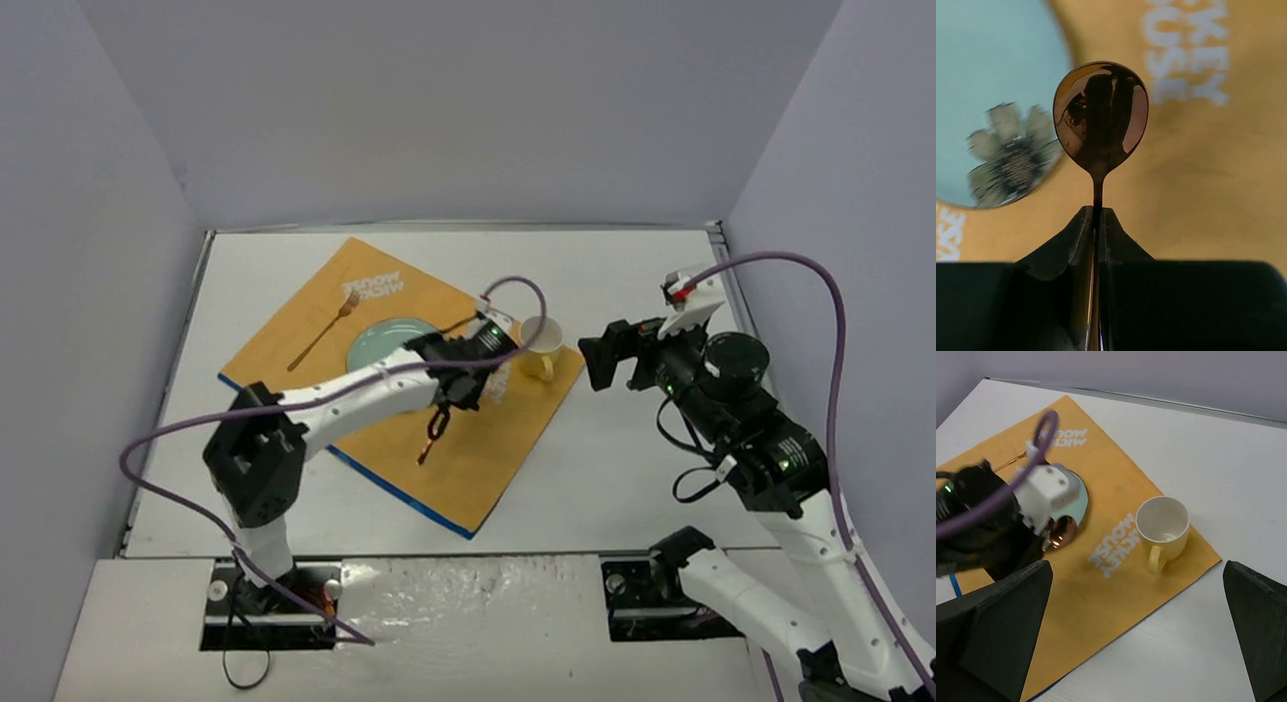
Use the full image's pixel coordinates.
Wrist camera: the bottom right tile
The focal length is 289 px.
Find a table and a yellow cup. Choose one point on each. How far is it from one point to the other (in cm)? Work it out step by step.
Table: pixel (1284, 483), depth ~ 54.4 cm
Yellow cup: pixel (1164, 530), depth ~ 50.8 cm
Difference in the image plane ~ 24.9 cm
Depth difference = 54.4 - 50.8 = 3.6 cm
Total distance = sqrt(difference in the image plane**2 + depth difference**2) = sqrt(24.9**2 + 3.6**2) = 25.2 cm
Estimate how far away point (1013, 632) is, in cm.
10.5
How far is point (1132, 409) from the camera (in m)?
0.698
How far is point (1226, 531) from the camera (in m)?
0.509
